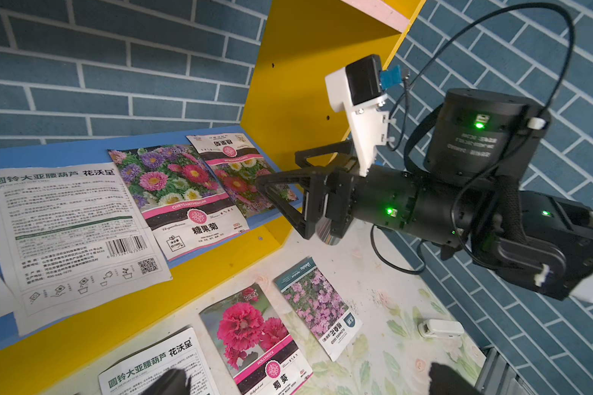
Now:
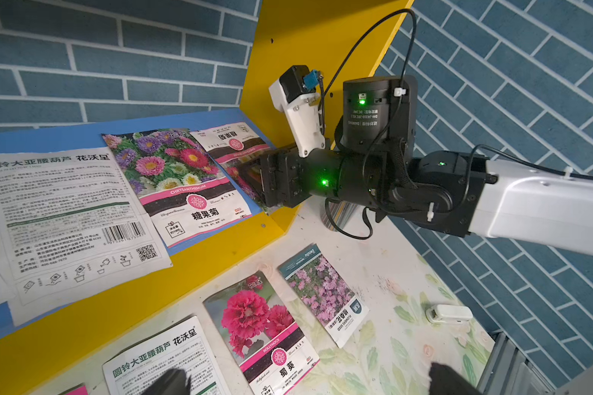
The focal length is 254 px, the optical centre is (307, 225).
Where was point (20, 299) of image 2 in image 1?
[26, 310]
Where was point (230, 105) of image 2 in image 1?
[231, 121]
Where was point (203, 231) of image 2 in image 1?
[203, 245]
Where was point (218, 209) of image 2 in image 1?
[218, 224]
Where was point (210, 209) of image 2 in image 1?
[210, 223]
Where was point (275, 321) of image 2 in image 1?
[269, 333]
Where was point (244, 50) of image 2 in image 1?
[246, 71]
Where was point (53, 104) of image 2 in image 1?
[60, 118]
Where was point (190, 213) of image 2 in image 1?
[190, 227]
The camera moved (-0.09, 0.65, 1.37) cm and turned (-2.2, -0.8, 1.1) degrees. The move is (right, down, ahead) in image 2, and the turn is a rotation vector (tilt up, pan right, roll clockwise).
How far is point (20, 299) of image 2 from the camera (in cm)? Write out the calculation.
Match in image 1: (26, 310)
Lens distortion: small, but non-square pixels can throw off triangulation
Depth ≈ 19.1 cm
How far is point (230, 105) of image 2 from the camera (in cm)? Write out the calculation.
Match in image 1: (231, 121)
Lens distortion: small, but non-square pixels can throw off triangulation
Depth ≈ 58.7 cm
